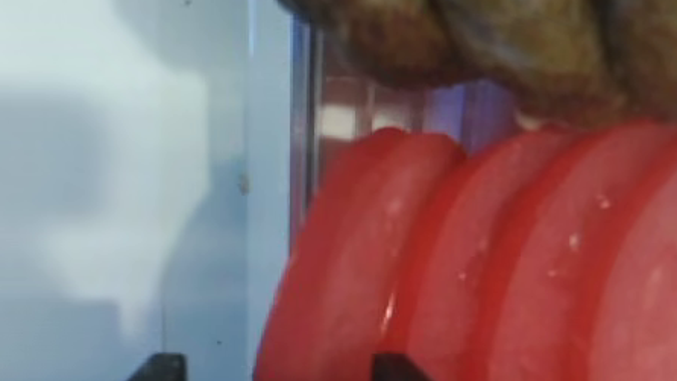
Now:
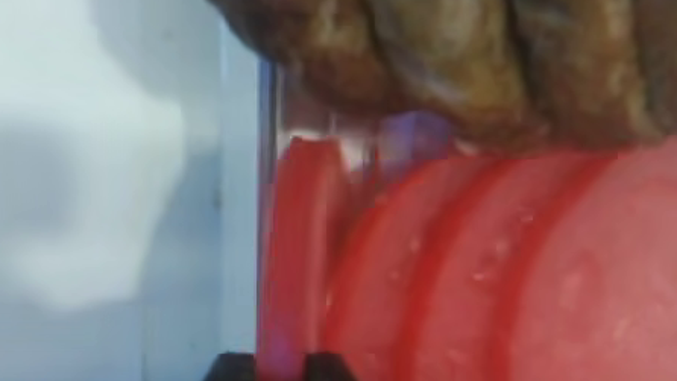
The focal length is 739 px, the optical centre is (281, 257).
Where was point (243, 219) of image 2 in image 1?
[275, 207]
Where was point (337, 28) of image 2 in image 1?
out of view
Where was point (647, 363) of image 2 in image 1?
out of view
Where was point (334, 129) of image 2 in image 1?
[372, 105]
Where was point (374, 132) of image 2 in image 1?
[418, 107]
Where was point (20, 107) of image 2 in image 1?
[33, 87]
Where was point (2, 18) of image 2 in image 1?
out of view
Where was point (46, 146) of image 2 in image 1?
[61, 130]
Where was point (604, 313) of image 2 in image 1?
out of view
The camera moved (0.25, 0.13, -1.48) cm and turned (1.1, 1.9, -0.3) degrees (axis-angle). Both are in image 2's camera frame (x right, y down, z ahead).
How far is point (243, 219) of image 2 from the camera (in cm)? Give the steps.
Match in image 1: (275, 207)
Lens distortion: small
With the camera's turn undone = (275, 207) rotated by (-1.1, -1.9, 0.3) degrees = (251, 221)
Shift in x = 251 - 243 = 8 px, too small to triangulate
Depth ≈ 17.9 cm
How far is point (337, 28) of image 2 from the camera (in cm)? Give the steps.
Match in image 1: out of view, so can't triangulate
Depth ≈ 11.0 cm
